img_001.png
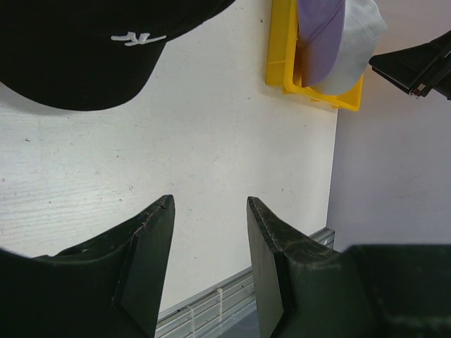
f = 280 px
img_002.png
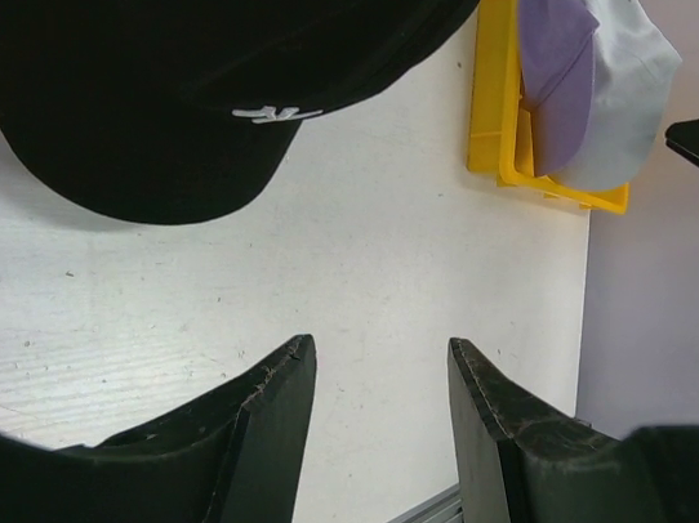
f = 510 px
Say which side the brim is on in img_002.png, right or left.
Right.

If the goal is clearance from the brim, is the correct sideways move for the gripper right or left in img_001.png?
Left.

